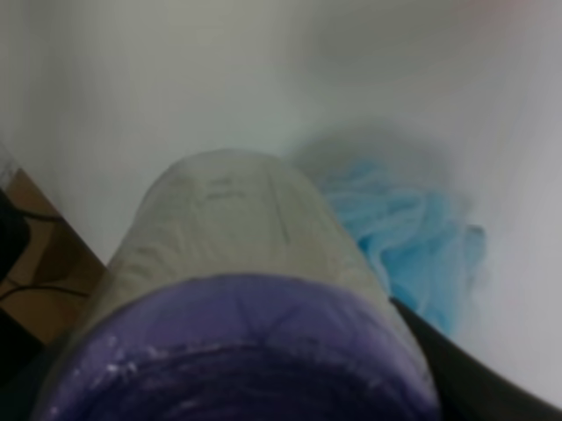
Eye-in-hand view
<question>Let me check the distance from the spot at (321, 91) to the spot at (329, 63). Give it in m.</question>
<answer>0.021 metres</answer>
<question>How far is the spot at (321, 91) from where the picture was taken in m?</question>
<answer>0.413 metres</answer>
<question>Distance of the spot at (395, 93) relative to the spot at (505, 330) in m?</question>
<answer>0.178 metres</answer>
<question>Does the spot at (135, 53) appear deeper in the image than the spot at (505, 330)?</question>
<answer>Yes</answer>
